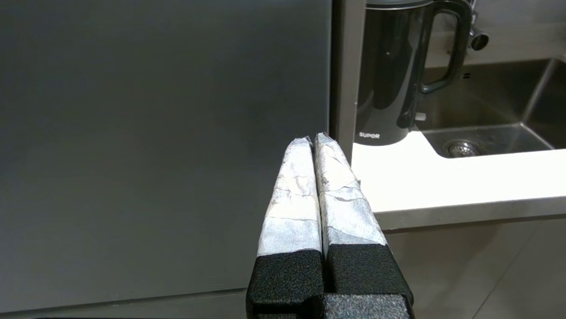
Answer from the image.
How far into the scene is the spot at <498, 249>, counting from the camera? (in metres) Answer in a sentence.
The spot at <498, 249> has a depth from the camera of 0.51 m.
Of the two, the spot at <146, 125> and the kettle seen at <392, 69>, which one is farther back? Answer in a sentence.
Ranking the spot at <146, 125> and the kettle seen at <392, 69> by depth, the farther comes out as the kettle seen at <392, 69>.
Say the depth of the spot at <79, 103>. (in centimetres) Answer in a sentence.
Along the camera's viewing axis, the spot at <79, 103> is 22 cm out.
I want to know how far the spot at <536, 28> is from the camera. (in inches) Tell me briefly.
The spot at <536, 28> sits 33 in from the camera.
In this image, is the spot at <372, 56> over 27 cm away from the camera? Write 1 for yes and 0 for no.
1
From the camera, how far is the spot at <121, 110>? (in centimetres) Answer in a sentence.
The distance from the camera to the spot at <121, 110> is 22 cm.
